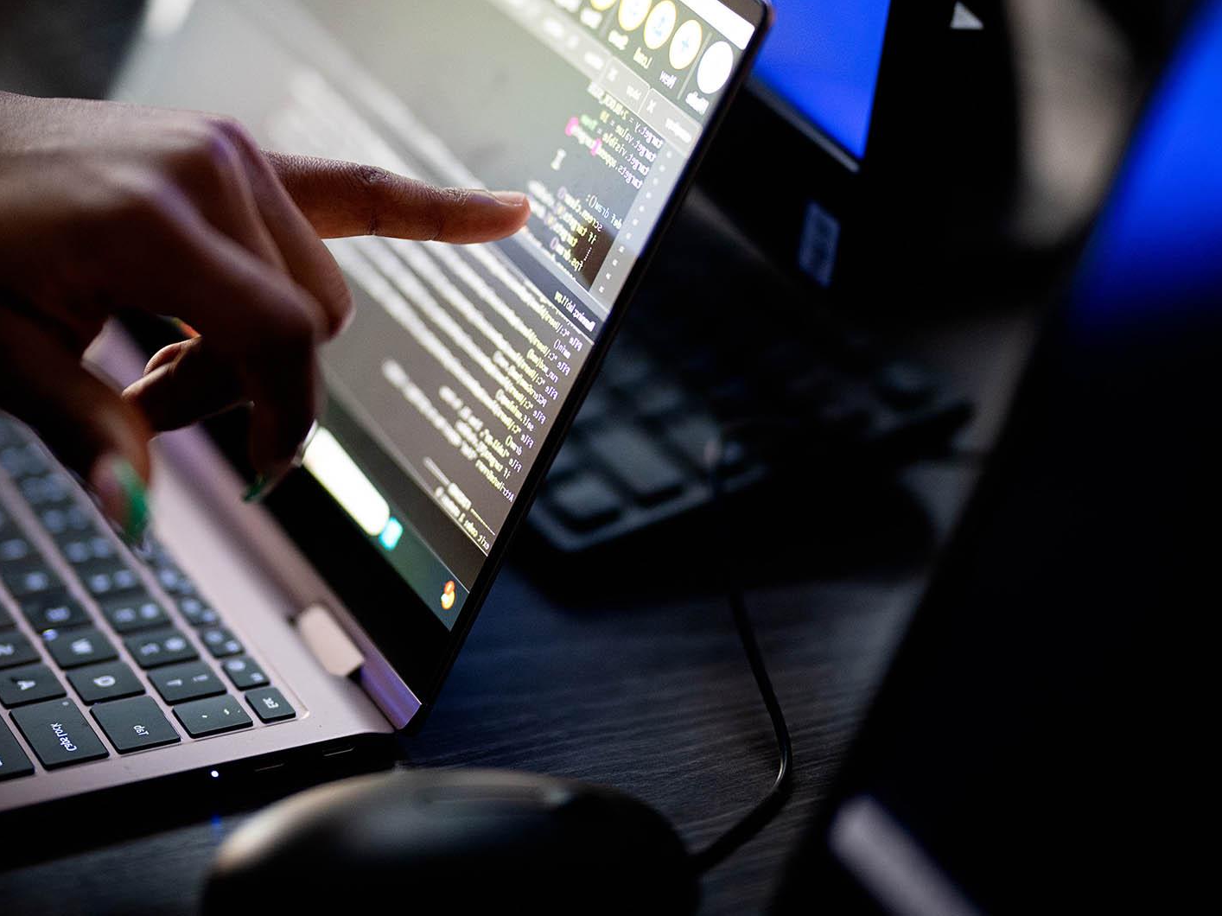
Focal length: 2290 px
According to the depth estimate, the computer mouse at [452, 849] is 46 centimeters from the camera.
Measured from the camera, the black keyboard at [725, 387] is 68 centimeters away.
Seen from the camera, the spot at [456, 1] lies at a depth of 63 centimeters.
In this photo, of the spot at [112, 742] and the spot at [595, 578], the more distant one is the spot at [595, 578].
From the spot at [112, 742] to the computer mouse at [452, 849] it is 11 centimeters.
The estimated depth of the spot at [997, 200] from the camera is 80 centimeters.
